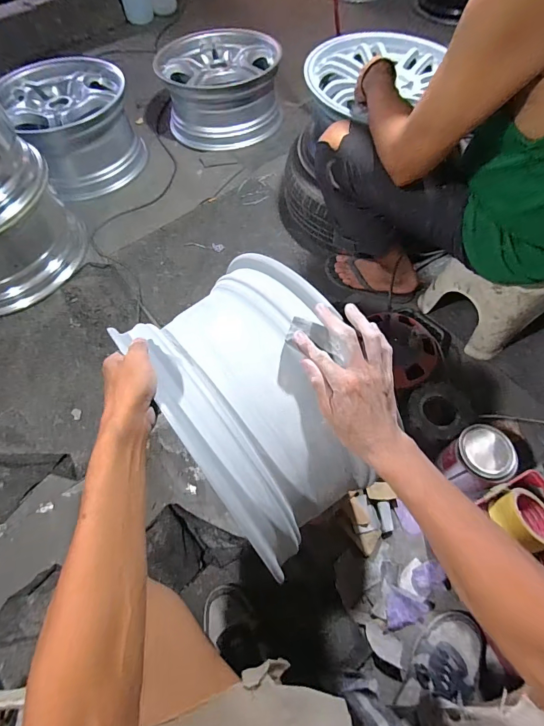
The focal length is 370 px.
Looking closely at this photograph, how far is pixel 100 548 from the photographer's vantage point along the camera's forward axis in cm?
30.0

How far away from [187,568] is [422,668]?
1.402ft

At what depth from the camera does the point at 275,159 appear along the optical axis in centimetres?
126.5

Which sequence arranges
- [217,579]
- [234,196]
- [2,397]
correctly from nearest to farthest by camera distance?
[217,579], [2,397], [234,196]

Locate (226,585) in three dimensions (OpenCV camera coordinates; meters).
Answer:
(-0.083, 0.407, 0.672)

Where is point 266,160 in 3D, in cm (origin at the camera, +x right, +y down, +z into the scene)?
(-2.0, -70.2, 126.9)

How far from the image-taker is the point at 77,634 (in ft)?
0.89

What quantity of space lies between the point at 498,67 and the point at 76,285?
103.5 cm

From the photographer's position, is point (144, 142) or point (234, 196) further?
point (144, 142)

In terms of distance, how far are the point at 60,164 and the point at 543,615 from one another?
5.036ft

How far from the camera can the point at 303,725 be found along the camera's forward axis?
0.41 metres

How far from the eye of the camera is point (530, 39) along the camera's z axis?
41.7 centimetres

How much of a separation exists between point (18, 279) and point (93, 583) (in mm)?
1024

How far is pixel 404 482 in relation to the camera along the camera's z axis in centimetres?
37.2

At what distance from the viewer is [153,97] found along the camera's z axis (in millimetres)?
1518

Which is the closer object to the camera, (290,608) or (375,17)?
(290,608)

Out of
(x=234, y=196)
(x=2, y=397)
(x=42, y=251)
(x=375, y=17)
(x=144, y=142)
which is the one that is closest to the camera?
(x=2, y=397)

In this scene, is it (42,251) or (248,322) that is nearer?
(248,322)

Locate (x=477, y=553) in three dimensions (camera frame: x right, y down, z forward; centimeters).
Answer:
(18.4, 17.1, 32.9)

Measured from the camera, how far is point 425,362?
814 millimetres

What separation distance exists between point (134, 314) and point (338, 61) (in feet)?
2.70

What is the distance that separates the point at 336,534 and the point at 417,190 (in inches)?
26.30

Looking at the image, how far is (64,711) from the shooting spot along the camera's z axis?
0.25 meters
